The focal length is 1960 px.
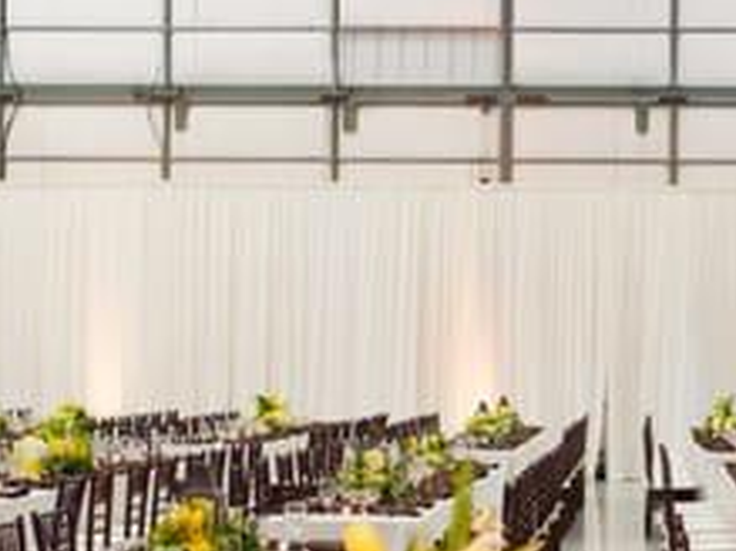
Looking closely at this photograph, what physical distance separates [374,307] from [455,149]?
202 centimetres

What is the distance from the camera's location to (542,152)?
73.1ft

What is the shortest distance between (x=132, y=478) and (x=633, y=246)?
10.7 m

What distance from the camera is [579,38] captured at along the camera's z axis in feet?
72.7

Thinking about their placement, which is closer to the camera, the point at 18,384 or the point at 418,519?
the point at 418,519

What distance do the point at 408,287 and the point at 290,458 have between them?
7.35 metres

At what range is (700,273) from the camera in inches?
859

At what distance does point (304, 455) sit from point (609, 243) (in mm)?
7593

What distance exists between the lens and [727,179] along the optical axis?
22138 mm

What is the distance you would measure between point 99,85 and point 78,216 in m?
1.49

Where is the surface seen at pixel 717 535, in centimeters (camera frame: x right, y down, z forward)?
(200, 150, 1114)

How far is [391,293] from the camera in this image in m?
22.4

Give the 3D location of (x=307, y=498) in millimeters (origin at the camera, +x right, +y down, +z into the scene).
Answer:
(-335, 1244, 11015)

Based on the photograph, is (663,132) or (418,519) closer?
(418,519)

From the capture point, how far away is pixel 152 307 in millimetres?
22930

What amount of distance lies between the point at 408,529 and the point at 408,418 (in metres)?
13.4

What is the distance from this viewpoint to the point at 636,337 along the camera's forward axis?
22196 mm

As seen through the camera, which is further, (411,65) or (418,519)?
(411,65)

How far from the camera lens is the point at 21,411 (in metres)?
20.8

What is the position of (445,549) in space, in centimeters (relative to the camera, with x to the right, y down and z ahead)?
(11, 38, 270)

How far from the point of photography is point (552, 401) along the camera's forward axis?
22.3 meters
